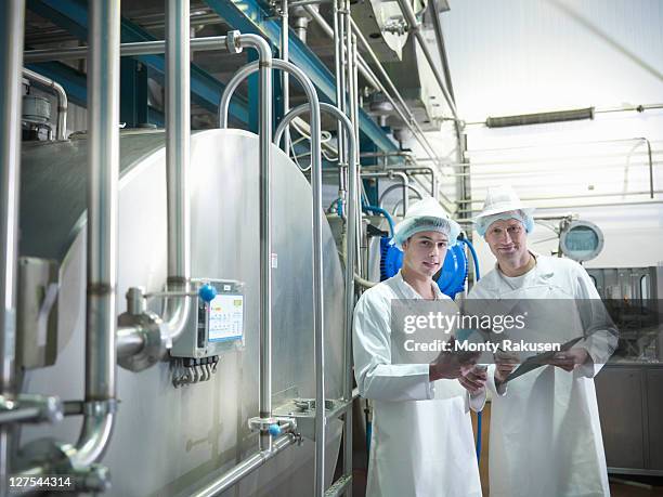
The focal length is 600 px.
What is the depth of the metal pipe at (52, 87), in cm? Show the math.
Edges: (24, 67), (62, 140)
True span ≈ 21.6 cm
Apparent span = sqrt((62 - 24)^2 + (140 - 67)^2) = 82 px
Distance from the camera = focal length * true span / apparent span = 600 * 21.6 / 82 = 158.0 cm
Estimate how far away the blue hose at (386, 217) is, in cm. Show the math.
Edges: (363, 205), (393, 236)
True span ≈ 21.0 cm
Apparent span = sqrt((393 - 363)^2 + (236 - 205)^2) = 43 px
Distance from the camera = focal length * true span / apparent span = 600 * 21.0 / 43 = 293.0 cm
